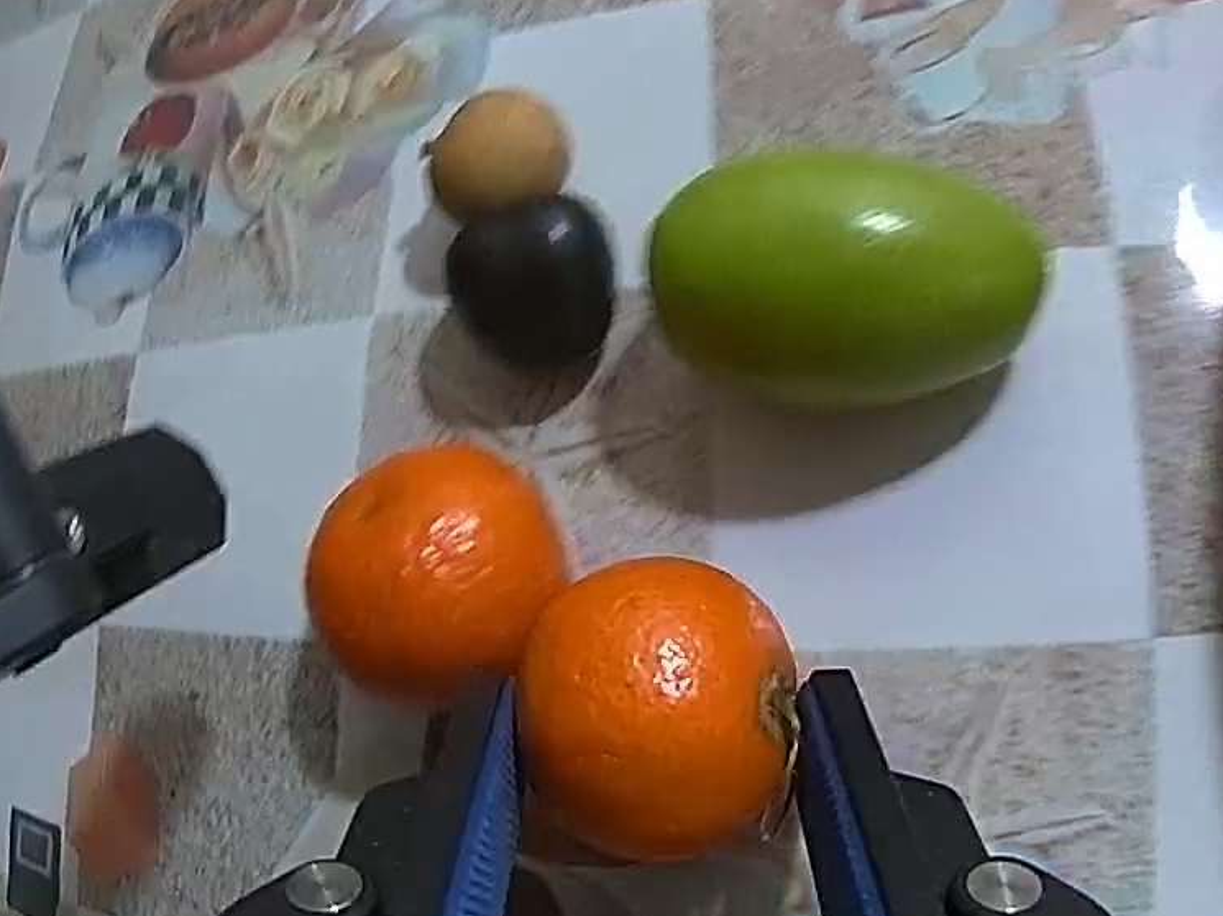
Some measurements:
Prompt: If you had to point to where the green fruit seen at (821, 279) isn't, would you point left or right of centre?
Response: left

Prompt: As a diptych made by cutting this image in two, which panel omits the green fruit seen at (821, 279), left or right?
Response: left

